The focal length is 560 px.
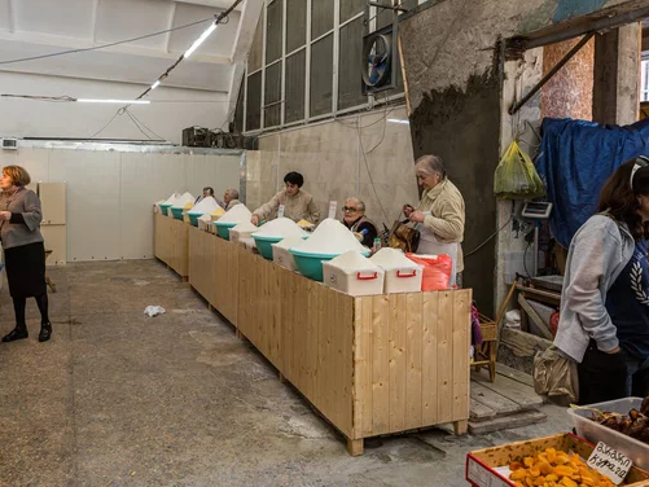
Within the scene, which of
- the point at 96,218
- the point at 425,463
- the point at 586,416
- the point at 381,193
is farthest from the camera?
the point at 96,218

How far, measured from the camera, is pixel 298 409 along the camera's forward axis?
387 cm

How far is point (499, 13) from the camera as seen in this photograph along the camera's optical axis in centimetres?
479

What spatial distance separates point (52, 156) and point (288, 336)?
8.42 meters

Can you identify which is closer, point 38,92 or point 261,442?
point 261,442

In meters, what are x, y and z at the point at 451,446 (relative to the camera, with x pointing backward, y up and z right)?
(-3.36, -1.21, 0.76)

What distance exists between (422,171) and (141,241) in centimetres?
847

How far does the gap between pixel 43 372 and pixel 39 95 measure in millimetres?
9826

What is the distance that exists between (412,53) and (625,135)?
2.31 metres

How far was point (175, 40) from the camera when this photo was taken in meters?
12.4

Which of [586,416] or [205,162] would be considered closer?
[586,416]

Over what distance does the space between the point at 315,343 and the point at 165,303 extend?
4086 mm

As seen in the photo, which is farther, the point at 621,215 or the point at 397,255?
the point at 397,255

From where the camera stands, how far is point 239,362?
489 centimetres

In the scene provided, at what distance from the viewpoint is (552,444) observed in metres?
2.11

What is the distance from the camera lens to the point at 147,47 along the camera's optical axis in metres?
12.3

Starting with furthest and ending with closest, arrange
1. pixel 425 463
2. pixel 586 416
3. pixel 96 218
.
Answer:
pixel 96 218
pixel 425 463
pixel 586 416

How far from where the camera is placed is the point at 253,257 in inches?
197

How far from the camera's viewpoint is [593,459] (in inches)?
76.8

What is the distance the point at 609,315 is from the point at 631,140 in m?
2.91

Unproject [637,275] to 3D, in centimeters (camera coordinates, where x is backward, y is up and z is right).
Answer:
(-219, -12, 120)

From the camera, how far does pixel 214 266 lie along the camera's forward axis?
6484mm

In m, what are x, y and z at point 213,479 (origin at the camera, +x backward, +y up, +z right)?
(-2.89, -1.23, -0.58)
